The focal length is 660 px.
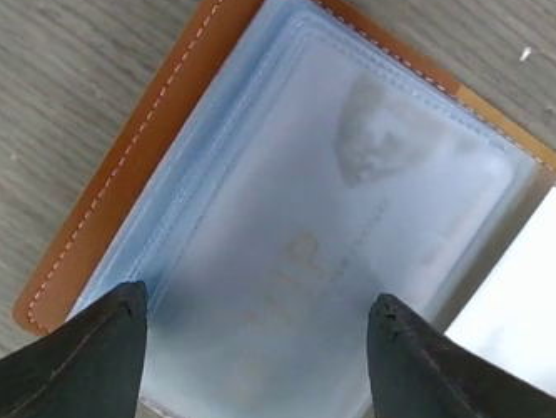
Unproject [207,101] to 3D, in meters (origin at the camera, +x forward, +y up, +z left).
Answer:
(0.144, 0.023, 0.015)

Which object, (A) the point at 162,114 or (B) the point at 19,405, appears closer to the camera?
(B) the point at 19,405

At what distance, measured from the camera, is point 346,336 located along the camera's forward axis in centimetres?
15.2

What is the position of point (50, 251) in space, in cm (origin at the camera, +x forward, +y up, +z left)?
(15.6, -1.0, 5.5)

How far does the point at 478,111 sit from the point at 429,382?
80mm

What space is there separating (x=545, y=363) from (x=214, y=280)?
0.08 metres

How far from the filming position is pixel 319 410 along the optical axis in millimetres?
156

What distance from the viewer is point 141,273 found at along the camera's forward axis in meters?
0.15

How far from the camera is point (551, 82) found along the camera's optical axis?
151mm

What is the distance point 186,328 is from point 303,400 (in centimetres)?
3.3

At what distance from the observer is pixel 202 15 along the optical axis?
0.479ft

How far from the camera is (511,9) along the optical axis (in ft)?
0.48

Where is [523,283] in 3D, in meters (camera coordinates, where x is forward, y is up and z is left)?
(0.151, -0.017, -0.057)

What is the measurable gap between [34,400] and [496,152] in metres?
0.11

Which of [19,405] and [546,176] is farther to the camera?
[546,176]

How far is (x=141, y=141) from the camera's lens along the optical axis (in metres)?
0.15

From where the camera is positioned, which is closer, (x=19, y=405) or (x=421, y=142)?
(x=19, y=405)

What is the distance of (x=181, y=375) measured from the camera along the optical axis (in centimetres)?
15.2

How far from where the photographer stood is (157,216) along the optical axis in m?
0.14

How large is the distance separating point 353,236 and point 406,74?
37mm

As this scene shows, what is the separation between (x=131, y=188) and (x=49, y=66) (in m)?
0.03
